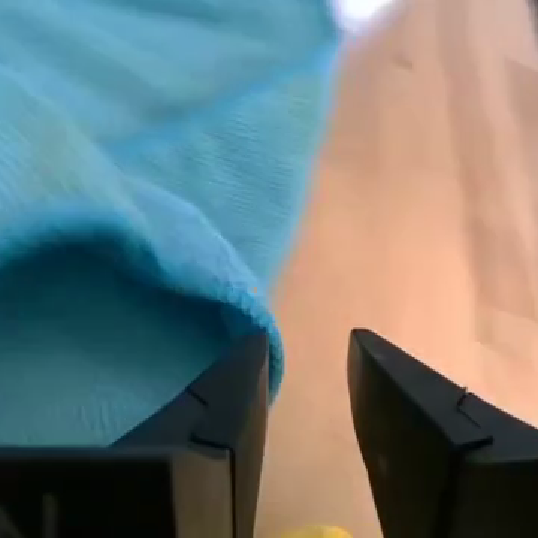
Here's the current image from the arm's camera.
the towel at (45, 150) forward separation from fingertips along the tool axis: 2.9 cm
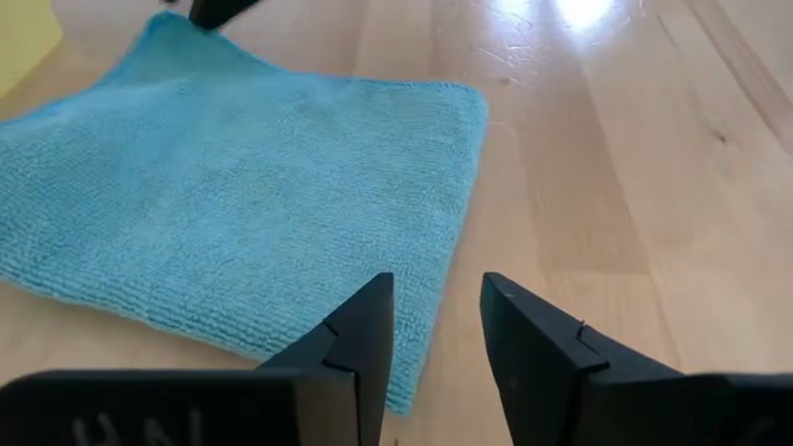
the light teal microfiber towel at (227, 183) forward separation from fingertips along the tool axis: 9.2 cm
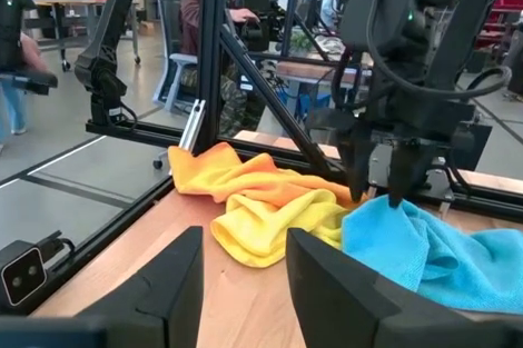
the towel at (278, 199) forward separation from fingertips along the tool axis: 33.3 cm
